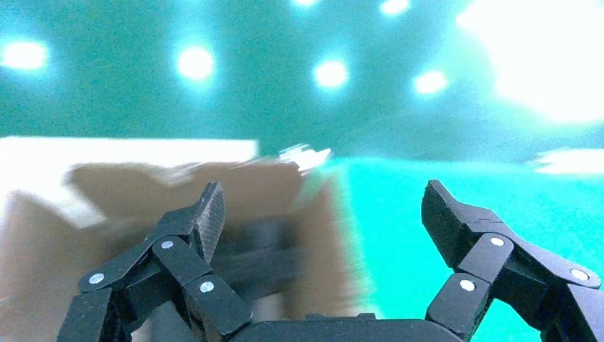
Measured from the camera, the spot at [363, 256] is 50.4 centimeters away.
Measured from the camera, the spot at [419, 182] is 58.9 centimeters away.
Measured in 3D, the distance from the spot at [363, 256] to the spot at [419, 182] is 19.1 centimeters.
